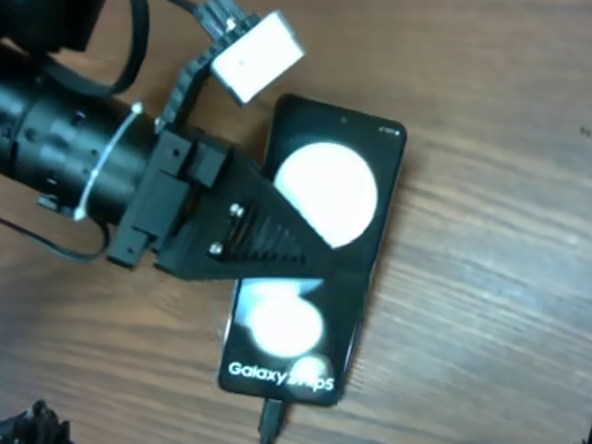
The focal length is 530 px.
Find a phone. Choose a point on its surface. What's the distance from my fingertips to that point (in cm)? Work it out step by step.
Where the fingertips would meet: pixel (331, 438), depth ~ 9.5 cm
Phone: pixel (334, 149), depth ~ 30.1 cm
Forward = object depth - fingertip depth = 30.1 - 9.5 = 20.6 cm
Right of the fingertips ~ 0.1 cm
Down from the fingertips ~ -8.9 cm
Straight-line distance = sqrt(forward**2 + right**2 + down**2) = sqrt(20.6**2 + 0.1**2 + (-8.9)**2) = 22.4 cm
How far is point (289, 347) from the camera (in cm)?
29.9
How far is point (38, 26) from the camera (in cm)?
21.3
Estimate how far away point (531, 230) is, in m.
0.29
